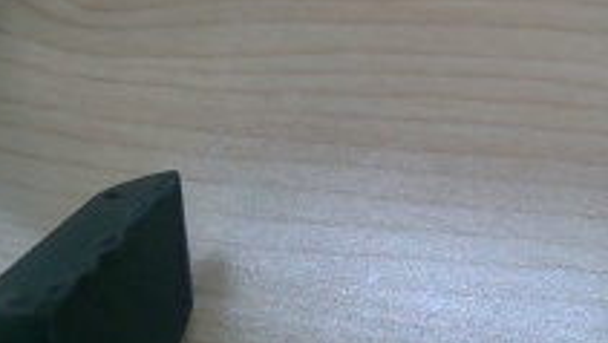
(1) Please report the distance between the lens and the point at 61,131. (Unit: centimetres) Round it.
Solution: 13 centimetres.
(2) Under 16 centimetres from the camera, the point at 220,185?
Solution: yes
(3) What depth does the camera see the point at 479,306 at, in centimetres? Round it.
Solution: I'd say 10 centimetres.
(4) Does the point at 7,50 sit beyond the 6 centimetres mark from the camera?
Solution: yes
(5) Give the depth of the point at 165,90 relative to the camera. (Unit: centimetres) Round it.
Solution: Depth: 13 centimetres.
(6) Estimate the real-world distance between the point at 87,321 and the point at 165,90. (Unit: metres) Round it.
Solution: 0.07 metres or so.
